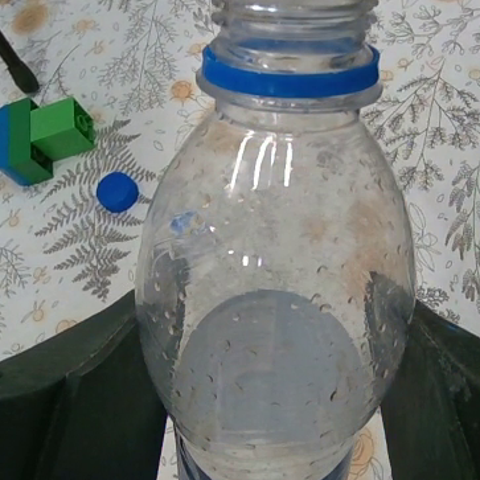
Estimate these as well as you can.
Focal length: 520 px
A person faces the camera. To push the green-and-blue block at x=40, y=138 toward the loose blue cap at x=117, y=191, which way should they slide it, their left or right?

left

Is pulling the loose blue cap at x=117, y=191 to the left in the photo a way to move it away from the green-and-blue block at x=40, y=138?

no

